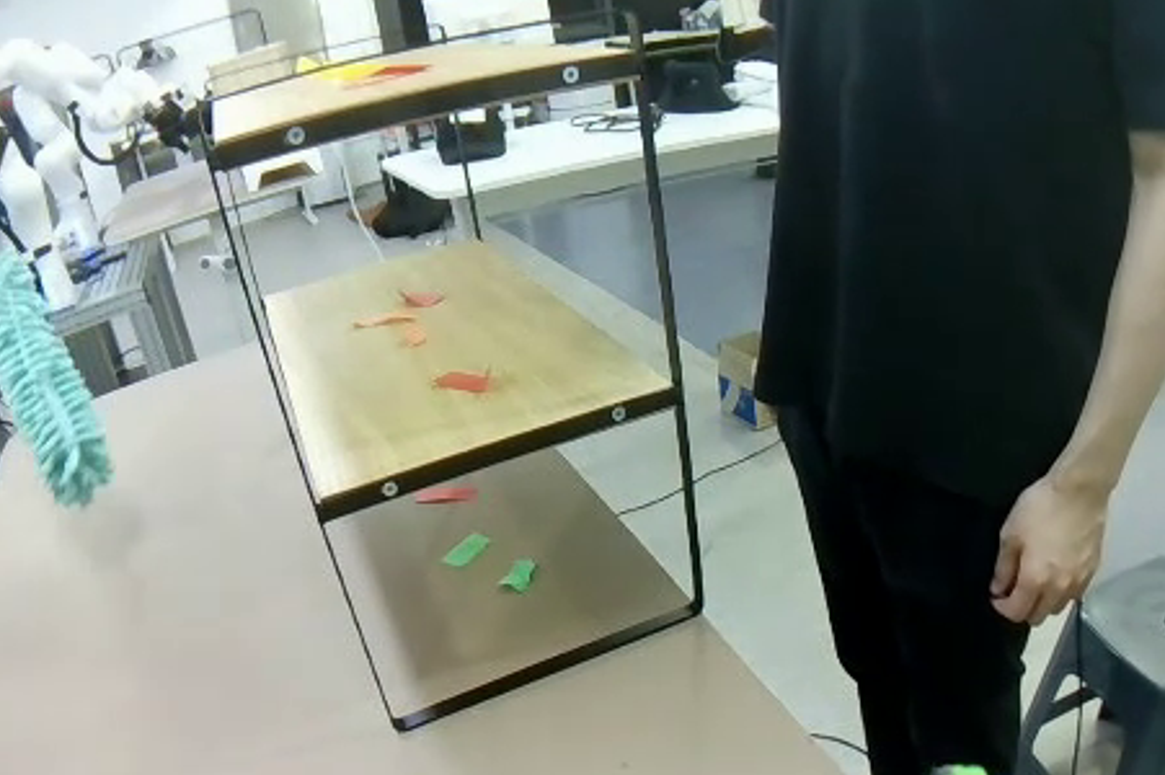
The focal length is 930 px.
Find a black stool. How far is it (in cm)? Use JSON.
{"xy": [1163, 649], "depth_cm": 104.1}
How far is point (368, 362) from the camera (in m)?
0.596
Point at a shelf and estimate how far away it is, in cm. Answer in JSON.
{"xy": [453, 365], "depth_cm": 57.4}
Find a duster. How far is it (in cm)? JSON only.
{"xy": [34, 381], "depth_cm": 69.2}
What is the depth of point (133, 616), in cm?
66.6
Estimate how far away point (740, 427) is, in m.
2.612
